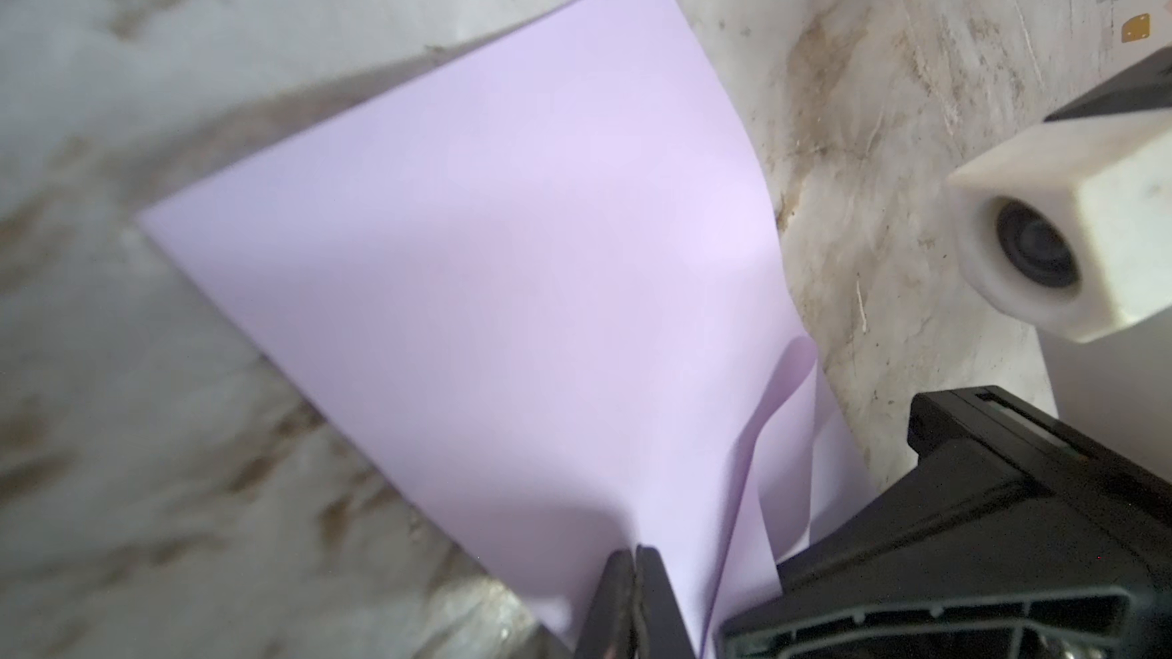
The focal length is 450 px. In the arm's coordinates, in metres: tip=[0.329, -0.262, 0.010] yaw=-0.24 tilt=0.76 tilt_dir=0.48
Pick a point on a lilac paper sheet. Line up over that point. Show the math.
Lilac paper sheet: pixel (495, 260)
Going straight down, the gripper lands at: (619, 576)
Offset right in the image: about -0.028 m
Offset up in the image: about 0.061 m
Image right, in the arm's axes = (cos(yaw), sin(yaw)) = (cos(-0.24), sin(-0.24)) = (0.971, -0.238)
Image up, in the arm's axes = (-sin(yaw), cos(yaw)) = (0.238, 0.971)
Move = offset right * image right + offset up * image up = -0.028 * (0.971, -0.238) + 0.061 * (0.238, 0.971) = (-0.013, 0.066) m
New position = tip + move = (0.329, -0.262) + (-0.013, 0.066) = (0.316, -0.196) m
Distance to move = sqrt((-0.013)^2 + 0.066^2) = 0.067 m
Already lined up (within 0.02 m)? 0.067 >= 0.02, so no
